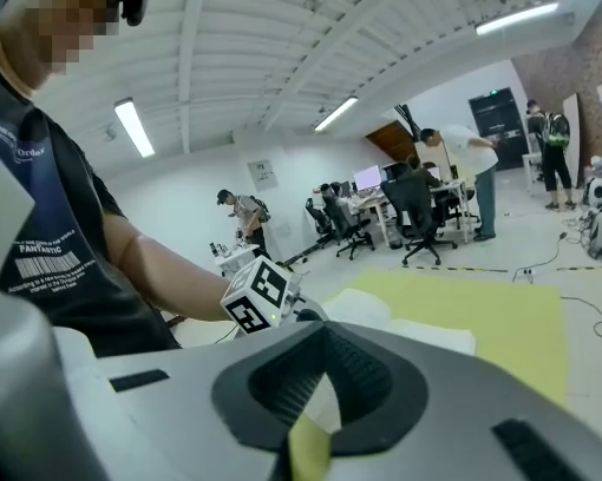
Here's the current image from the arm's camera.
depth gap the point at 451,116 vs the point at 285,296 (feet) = 12.1
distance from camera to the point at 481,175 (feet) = 4.1
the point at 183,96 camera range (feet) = 5.0
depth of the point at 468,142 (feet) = 3.8
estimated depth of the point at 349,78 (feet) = 7.9
